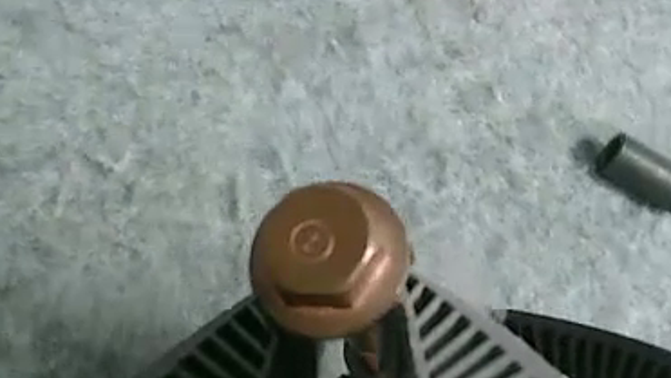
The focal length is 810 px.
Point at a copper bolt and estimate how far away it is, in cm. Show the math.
Pixel: (326, 255)
Edge pixels: (264, 308), (393, 212)
Span in pixels = √((393 - 264)² + (308 - 212)²) = 161 px
True span ≈ 2.2 cm
Distance from the camera = focal length × true span / span in pixels = 810 × 2.2 / 161 = 11.1 cm
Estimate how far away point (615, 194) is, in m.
0.24
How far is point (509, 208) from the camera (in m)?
0.23
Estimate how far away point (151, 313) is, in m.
0.19
